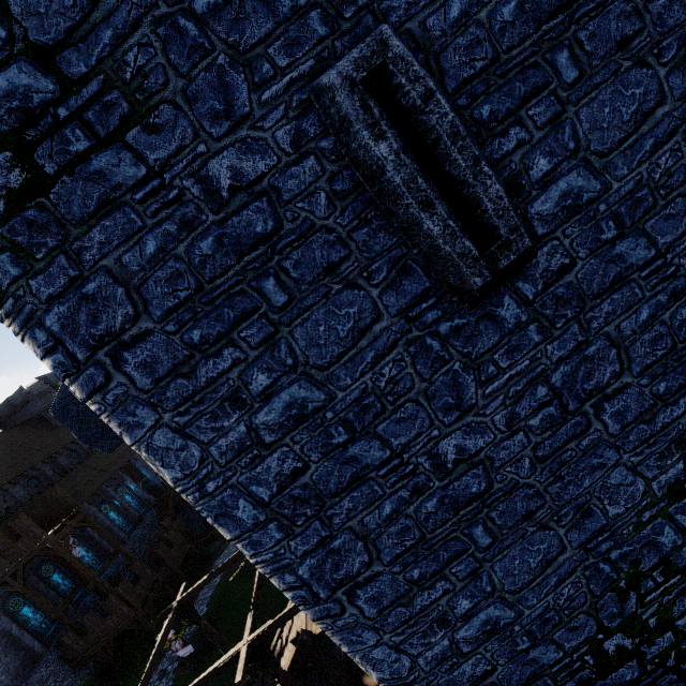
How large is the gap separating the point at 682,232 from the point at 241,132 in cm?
457

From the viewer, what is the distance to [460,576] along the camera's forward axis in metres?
4.02

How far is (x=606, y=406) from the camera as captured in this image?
3850 millimetres

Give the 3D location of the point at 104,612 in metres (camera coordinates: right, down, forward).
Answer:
(-19.72, 22.29, 28.36)

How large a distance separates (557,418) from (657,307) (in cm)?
160

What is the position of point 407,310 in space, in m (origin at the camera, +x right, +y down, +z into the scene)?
(0.66, -0.33, 3.48)

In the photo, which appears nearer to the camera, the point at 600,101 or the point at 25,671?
the point at 600,101

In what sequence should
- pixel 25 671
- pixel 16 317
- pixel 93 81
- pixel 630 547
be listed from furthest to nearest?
pixel 25 671
pixel 630 547
pixel 16 317
pixel 93 81

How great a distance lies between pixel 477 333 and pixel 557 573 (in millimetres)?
3164

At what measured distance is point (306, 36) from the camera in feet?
9.92

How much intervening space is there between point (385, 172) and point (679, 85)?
10.2 feet

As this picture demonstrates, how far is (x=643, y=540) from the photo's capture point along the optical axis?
4176mm

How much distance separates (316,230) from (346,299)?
71cm

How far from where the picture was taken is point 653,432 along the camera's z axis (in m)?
3.95

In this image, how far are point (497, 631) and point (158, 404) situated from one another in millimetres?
4799

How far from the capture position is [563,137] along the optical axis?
3354 millimetres

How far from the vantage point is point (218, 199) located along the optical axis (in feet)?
10.4

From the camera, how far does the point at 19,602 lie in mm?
25094

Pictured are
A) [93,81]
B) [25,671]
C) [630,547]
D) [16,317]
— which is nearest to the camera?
[93,81]

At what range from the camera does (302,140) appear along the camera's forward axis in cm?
315

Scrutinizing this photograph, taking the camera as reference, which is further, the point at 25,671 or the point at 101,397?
the point at 25,671

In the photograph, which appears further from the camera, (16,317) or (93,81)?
(16,317)

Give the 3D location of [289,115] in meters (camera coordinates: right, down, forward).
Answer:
(-0.48, -2.06, 3.11)
